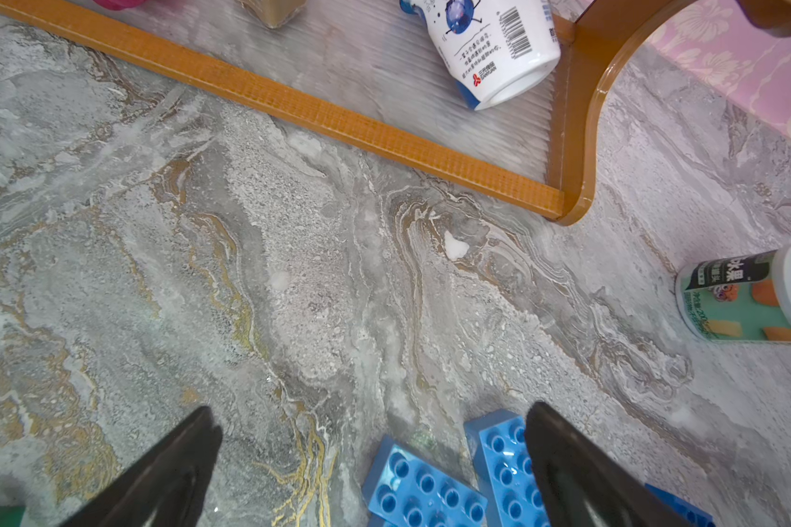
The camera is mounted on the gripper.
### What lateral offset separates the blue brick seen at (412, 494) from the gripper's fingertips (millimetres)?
Right by 21 mm

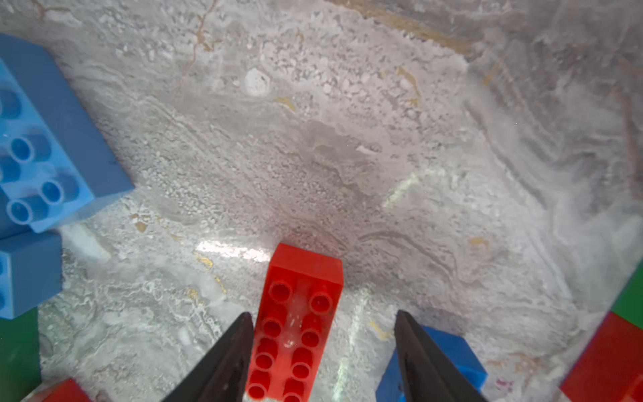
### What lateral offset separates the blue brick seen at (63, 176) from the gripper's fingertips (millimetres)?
Left by 98 mm

